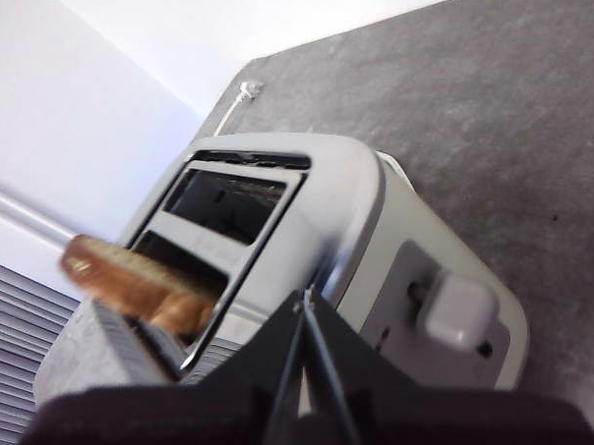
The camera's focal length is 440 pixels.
I need to know which of the point at (144, 84) and the lever knob located at (458, 309) is farther from the camera. Return JSON.
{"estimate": "point at (144, 84)"}

How far into the scene is the point at (4, 321), counting from the camera? Measure in centimetres. Return JSON.
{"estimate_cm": 123.3}

Looking at this photo, what's the depth of the point at (344, 364)? Measure in centimetres. Return JSON.
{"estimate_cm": 8.7}

How far is the point at (344, 364) to the lever knob located at (458, 309)? Measure in centimetres. Return JSON.
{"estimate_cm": 10.1}

Give me the depth of the point at (246, 158). Measure in centimetres. Return JSON.
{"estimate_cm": 27.2}

Which one is more in the foreground, the point at (128, 39) or the point at (432, 255)? Return JSON.
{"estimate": "point at (432, 255)"}

How far is the point at (432, 255) located from the point at (144, 84)? Measure in centimetres. Return JSON.
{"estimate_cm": 115.2}

depth of the point at (320, 112)
Measure in centimetres. Return JSON.
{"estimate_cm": 64.3}

